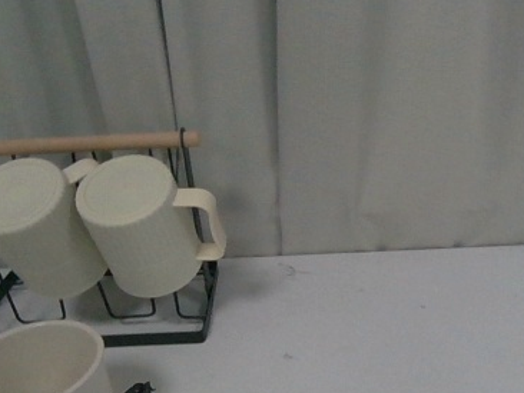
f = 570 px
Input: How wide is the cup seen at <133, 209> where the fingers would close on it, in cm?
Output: 9.5
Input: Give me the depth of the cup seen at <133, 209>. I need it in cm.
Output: 42.6
